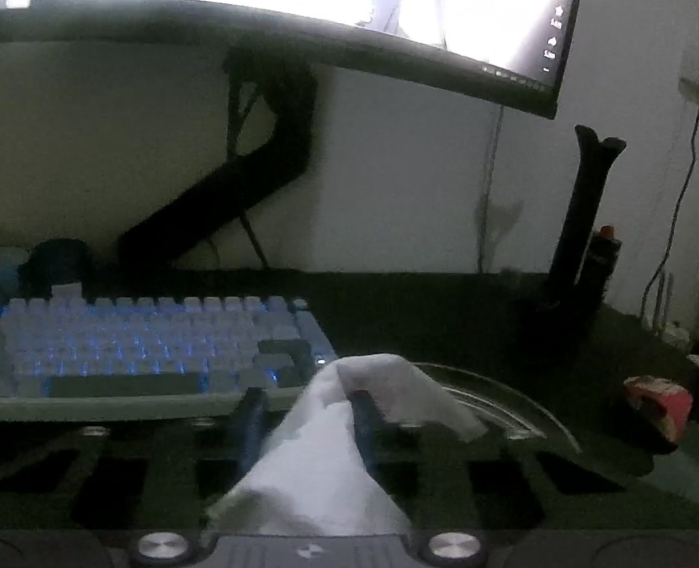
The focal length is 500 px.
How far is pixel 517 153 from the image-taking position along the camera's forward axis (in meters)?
0.708

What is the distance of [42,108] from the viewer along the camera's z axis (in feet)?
1.384

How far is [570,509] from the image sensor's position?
0.212ft

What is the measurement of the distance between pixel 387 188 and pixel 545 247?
0.348 meters

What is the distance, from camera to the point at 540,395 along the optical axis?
1.486 feet

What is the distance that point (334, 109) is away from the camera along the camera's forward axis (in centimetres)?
56.3

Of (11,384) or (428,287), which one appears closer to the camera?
(11,384)

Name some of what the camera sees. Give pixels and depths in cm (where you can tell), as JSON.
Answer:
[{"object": "black upright stand", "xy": [587, 208], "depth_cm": 61.5}, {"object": "dark desk", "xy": [448, 315], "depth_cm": 58.9}, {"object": "crumpled white tissue", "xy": [335, 441]}, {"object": "clear round container", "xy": [507, 408]}]

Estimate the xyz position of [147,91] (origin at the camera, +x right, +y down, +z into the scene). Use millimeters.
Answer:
(-210, -205, 464)

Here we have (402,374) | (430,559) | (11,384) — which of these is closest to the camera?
(430,559)

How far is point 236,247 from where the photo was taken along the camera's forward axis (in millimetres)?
572

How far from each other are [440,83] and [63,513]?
1.121 feet

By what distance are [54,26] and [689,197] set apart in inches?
46.15

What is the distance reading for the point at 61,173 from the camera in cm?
45.8

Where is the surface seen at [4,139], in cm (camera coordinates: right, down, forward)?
(-36.2, -15.5, 41.5)

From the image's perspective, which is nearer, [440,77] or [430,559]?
[430,559]

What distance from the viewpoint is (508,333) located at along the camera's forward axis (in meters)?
0.577

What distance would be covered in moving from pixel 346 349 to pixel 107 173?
31.6 cm
